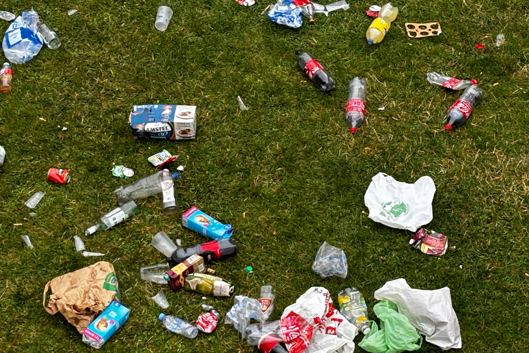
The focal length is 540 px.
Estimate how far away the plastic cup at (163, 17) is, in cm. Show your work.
Endpoints: (166, 6), (160, 30)
True size ≈ 28.7 cm
Size in the image = √((166 - 160)² + (30 - 6)²) = 25 px
Depth = focal length · true size / size in the image = 540 · 28.7 / 25 = 619.9 cm
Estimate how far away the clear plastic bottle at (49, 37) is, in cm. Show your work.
Endpoints: (40, 22), (57, 48)
True size ≈ 34.3 cm
Size in the image = √((57 - 40)² + (48 - 22)²) = 31 px
Depth = focal length · true size / size in the image = 540 · 34.3 / 31 = 597.5 cm
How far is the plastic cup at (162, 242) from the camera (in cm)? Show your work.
Endpoints: (154, 235), (173, 251)
True size ≈ 21.7 cm
Size in the image = √((173 - 154)² + (251 - 235)²) = 25 px
Depth = focal length · true size / size in the image = 540 · 21.7 / 25 = 468.7 cm
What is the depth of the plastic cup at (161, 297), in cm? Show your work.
Endpoints: (156, 294), (167, 307)
True size ≈ 13.9 cm
Size in the image = √((167 - 156)² + (307 - 294)²) = 17 px
Depth = focal length · true size / size in the image = 540 · 13.9 / 17 = 441.5 cm
